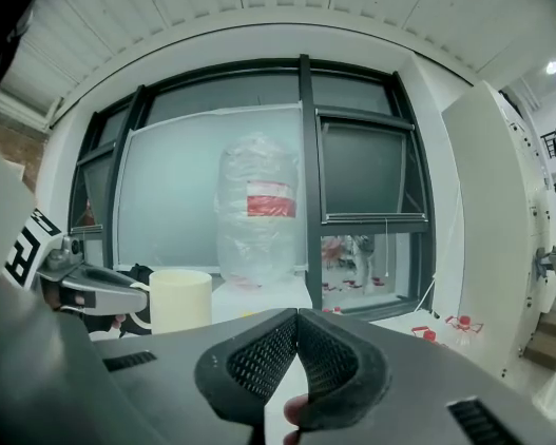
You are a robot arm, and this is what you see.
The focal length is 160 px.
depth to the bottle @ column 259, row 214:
43cm
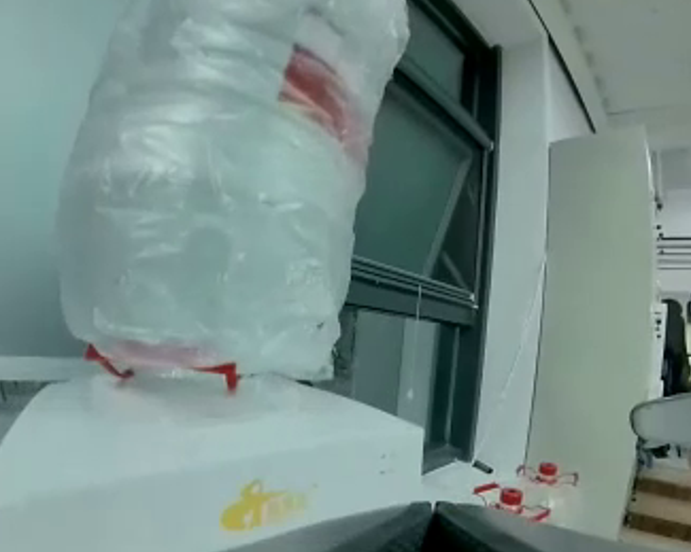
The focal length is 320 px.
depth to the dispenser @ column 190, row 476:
14cm
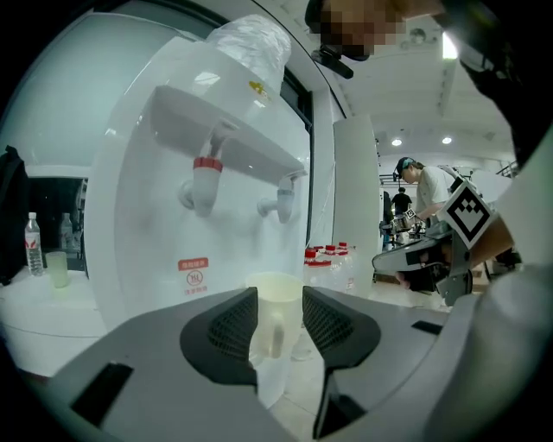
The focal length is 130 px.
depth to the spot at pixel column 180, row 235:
11cm
